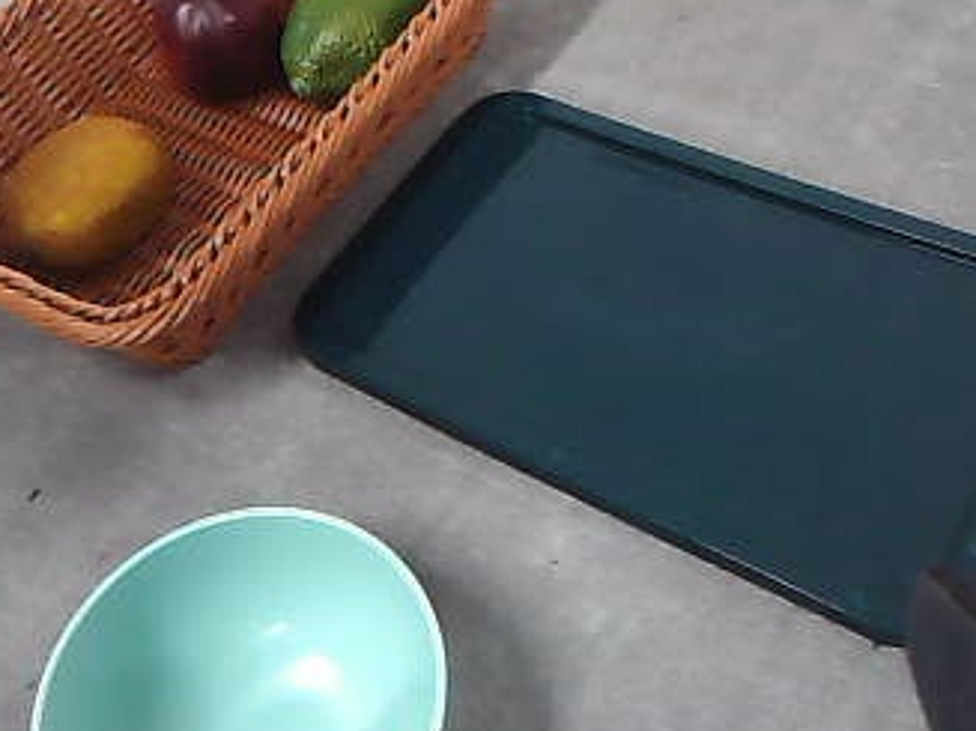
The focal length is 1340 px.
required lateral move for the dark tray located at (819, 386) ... Right
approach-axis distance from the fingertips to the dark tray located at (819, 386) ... 0.323m
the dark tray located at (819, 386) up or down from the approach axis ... Down
